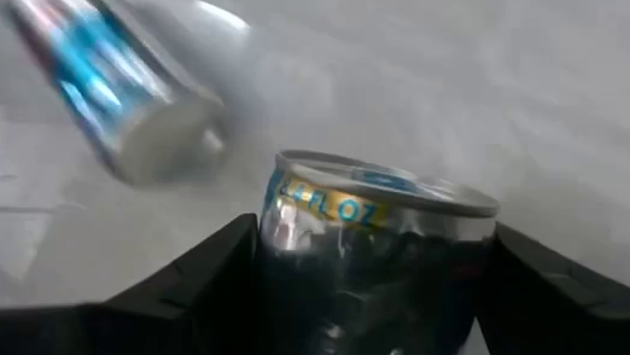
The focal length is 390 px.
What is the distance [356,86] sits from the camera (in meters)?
0.150

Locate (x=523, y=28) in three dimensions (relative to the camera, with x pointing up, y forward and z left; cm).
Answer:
(4.8, 12.2, -6.7)

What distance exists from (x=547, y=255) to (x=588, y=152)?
0.163 ft

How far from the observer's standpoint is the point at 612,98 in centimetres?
10.9

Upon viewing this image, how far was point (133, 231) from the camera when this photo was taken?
207 mm

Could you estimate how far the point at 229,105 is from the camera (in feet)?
0.596

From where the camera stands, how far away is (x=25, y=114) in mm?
274

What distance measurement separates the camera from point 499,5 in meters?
0.127

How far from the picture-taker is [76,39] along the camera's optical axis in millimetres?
160

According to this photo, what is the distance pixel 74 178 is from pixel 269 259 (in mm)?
209

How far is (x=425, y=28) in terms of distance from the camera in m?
0.139

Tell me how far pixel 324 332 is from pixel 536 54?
106 millimetres

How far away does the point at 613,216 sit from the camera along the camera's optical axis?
4.20 inches

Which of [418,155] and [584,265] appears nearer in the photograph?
[584,265]

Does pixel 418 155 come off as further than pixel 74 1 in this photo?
No

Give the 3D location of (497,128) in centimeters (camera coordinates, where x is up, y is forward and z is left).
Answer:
(1.6, 12.4, -5.9)

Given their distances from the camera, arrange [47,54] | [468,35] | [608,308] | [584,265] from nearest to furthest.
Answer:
1. [608,308]
2. [584,265]
3. [468,35]
4. [47,54]

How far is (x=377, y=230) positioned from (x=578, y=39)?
0.095m

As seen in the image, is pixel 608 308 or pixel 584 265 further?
pixel 584 265

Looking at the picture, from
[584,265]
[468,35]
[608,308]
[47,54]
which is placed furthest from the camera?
[47,54]

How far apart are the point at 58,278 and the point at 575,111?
0.894 ft

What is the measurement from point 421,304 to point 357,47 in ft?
0.352

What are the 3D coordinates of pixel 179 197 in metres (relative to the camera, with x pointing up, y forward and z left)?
(-0.010, 0.193, 0.066)
